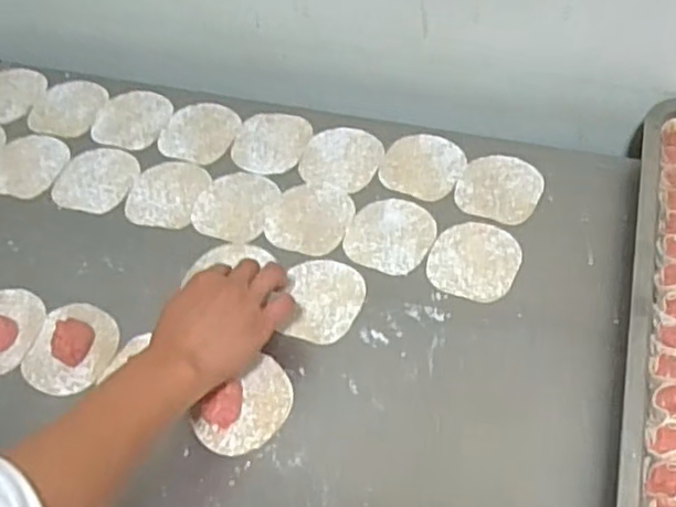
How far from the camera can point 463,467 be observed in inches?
20.62

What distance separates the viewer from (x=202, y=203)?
70.8 centimetres

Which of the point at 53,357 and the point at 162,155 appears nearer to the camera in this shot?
the point at 53,357

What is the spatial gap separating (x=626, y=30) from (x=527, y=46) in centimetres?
9.2

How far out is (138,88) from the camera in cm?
81.5

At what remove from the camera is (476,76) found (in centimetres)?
72.9

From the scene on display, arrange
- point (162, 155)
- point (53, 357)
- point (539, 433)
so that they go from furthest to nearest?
1. point (162, 155)
2. point (53, 357)
3. point (539, 433)

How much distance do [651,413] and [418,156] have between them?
341mm

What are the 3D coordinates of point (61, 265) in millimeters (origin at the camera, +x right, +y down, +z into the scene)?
(-259, 12, 682)

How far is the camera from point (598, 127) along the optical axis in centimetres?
72.9

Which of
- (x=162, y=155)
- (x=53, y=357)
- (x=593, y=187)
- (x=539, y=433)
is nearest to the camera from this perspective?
(x=539, y=433)

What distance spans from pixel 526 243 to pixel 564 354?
118mm

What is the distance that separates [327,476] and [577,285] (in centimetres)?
27.5

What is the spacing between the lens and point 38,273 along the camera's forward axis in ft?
2.230

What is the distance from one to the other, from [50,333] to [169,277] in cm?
11.1

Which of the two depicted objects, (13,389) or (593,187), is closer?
(13,389)

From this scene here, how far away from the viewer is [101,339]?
2.057 ft

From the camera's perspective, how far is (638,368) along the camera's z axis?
1.683ft

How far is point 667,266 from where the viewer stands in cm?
58.4

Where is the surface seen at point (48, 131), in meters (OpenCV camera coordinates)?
(-0.307, -0.128, 0.782)

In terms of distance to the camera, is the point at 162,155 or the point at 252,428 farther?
the point at 162,155

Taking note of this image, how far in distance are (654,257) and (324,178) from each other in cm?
31.9

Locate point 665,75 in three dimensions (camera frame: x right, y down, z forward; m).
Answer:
(0.311, -0.168, 0.665)
